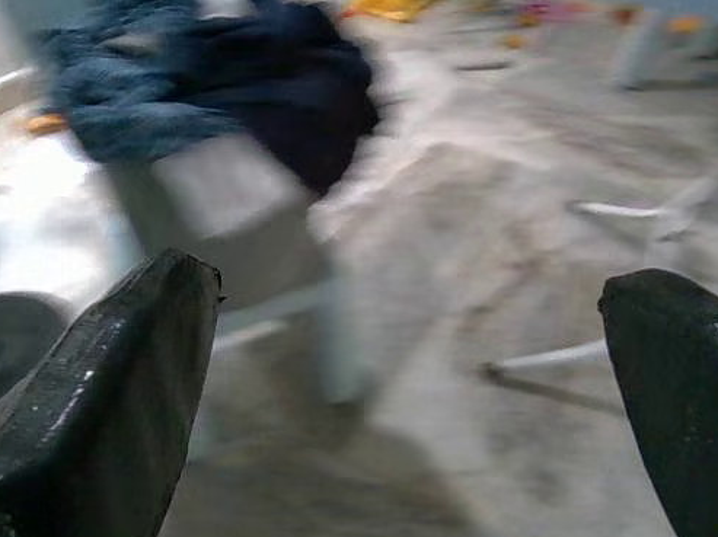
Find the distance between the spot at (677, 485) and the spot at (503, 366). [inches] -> 38.1
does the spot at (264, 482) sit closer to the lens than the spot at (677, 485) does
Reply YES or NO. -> NO
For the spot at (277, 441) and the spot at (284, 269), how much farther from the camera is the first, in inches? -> 5.8
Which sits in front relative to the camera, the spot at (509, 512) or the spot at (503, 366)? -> spot at (509, 512)
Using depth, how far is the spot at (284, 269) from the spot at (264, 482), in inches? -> 13.3
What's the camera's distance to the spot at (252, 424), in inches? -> 37.9
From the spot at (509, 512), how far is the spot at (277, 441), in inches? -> 14.4
